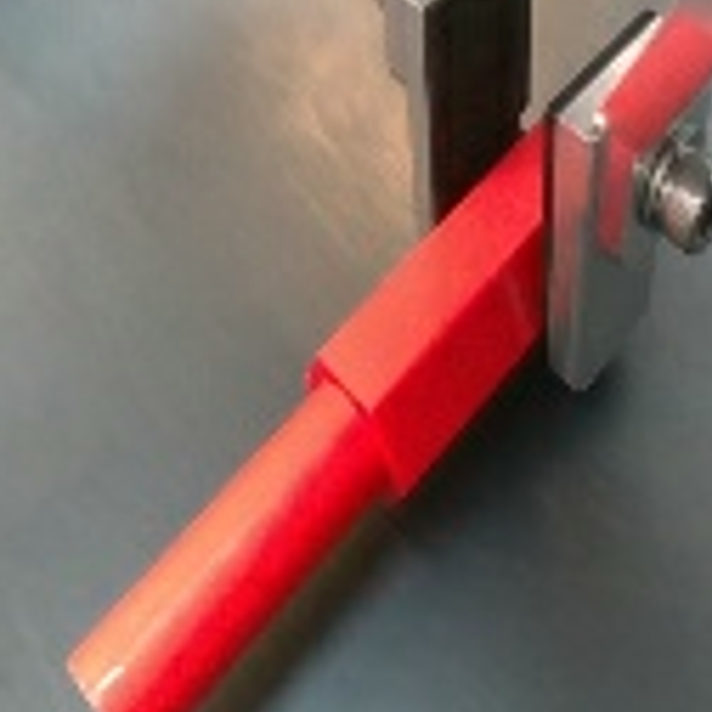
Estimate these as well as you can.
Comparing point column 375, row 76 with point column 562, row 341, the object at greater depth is point column 375, row 76.
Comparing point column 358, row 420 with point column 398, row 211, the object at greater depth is point column 398, row 211.
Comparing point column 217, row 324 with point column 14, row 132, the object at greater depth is point column 14, row 132.
